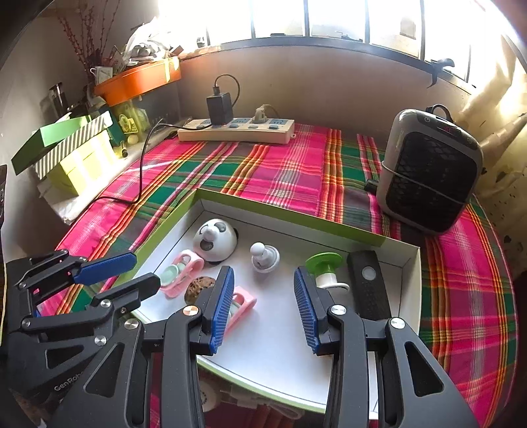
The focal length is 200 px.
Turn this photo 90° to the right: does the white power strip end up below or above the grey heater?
above
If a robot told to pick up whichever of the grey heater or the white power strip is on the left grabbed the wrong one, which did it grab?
the grey heater
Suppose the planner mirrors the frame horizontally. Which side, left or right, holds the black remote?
left
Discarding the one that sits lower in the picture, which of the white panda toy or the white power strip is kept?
the white power strip
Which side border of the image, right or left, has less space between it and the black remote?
right
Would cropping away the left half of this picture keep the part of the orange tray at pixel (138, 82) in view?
no
